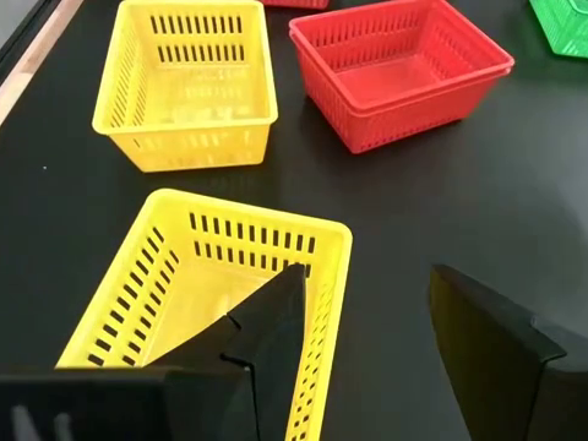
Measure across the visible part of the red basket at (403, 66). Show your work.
Actual size: about 15.3 cm
Edges: (308, 92), (483, 33)
Apparent size = sqrt((483 - 308)^2 + (92 - 33)^2) = 185 px
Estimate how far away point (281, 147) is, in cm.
32.1
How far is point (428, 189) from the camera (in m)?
0.313
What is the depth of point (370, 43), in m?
0.366
